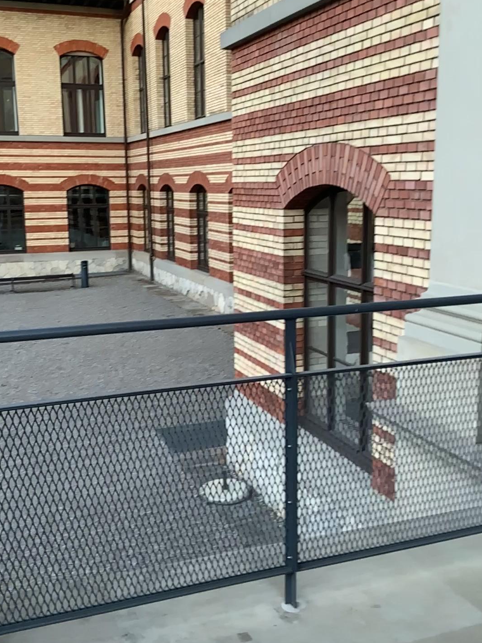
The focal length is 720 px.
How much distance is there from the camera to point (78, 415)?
2117mm

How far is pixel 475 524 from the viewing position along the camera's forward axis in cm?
281

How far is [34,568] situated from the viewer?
7.10 feet

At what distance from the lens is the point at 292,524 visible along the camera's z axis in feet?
8.01

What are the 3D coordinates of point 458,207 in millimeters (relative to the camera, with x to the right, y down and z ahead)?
(1388, -725, 4598)

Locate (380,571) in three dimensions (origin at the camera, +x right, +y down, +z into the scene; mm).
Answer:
(508, 910, 2692)

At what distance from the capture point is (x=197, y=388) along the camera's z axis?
2243 mm

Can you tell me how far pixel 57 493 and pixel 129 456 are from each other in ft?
0.76

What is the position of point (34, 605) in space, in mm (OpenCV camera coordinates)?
(-620, 848, 2181)

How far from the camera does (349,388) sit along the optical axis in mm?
2469

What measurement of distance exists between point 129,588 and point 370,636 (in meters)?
0.77

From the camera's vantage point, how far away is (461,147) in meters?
4.51

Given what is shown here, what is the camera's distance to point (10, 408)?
2034 mm

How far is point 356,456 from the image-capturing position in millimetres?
2514

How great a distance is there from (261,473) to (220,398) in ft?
0.99
